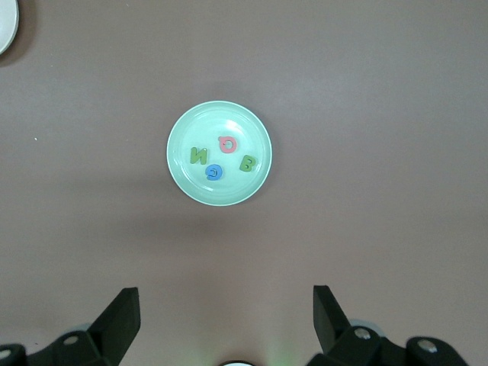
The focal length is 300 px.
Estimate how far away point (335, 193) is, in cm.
59.0
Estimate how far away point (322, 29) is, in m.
0.54
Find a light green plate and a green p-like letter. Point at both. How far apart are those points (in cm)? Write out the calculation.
Light green plate: pixel (219, 154), depth ≈ 57.5 cm
Green p-like letter: pixel (197, 155), depth ≈ 57.5 cm
Offset across the image ≈ 4.3 cm
Depth offset = 57.5 - 57.5 = 0.0 cm
Distance = sqrt(offset across the image^2 + depth offset^2) = sqrt(4.3^2 + 0.0^2) = 4.3 cm
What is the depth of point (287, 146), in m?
0.57
